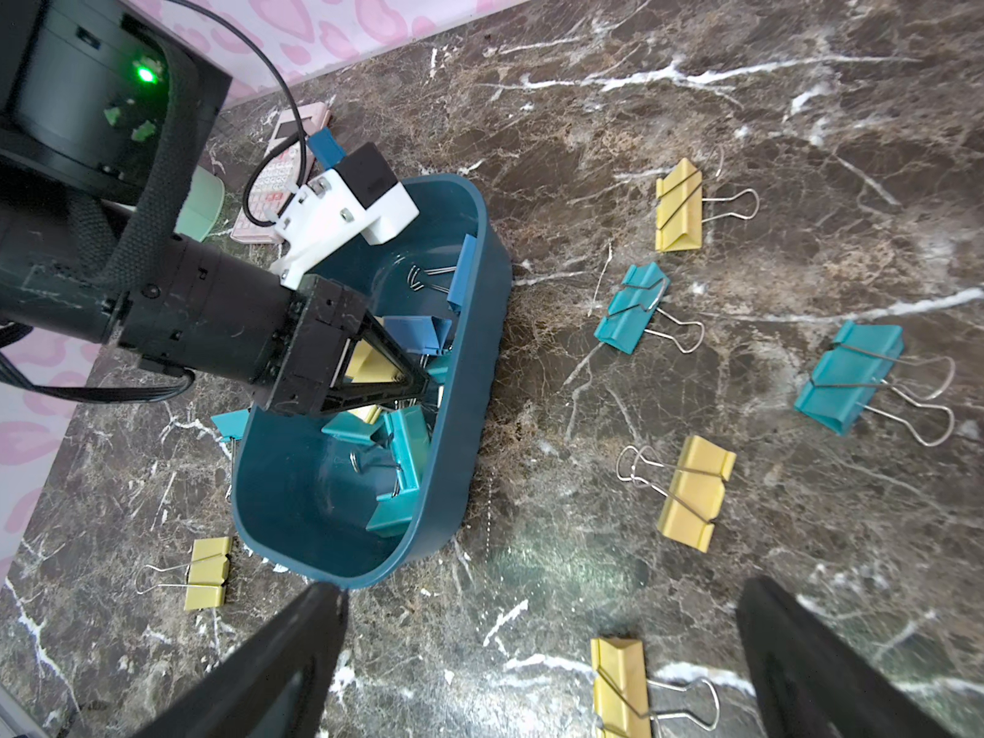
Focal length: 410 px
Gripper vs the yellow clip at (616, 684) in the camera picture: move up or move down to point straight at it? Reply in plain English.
It's down.

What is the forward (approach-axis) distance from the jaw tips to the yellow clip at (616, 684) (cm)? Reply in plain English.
5 centimeters or so.

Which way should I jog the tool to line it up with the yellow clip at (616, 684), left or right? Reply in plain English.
Right, no doubt.

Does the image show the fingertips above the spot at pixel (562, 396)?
No.

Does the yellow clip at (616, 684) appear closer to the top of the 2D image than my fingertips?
No.

